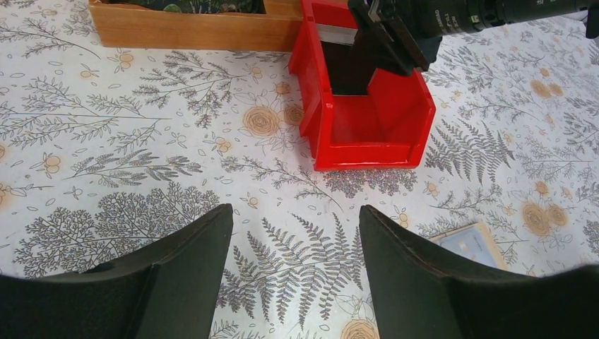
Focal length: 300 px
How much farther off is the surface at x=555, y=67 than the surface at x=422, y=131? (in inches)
9.9 inches
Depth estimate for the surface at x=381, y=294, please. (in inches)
4.4 inches
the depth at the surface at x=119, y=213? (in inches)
10.1 inches
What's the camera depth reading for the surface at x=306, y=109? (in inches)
13.6 inches
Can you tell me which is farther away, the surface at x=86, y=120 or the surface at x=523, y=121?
The surface at x=523, y=121
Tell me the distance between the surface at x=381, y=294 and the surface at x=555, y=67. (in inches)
26.9 inches
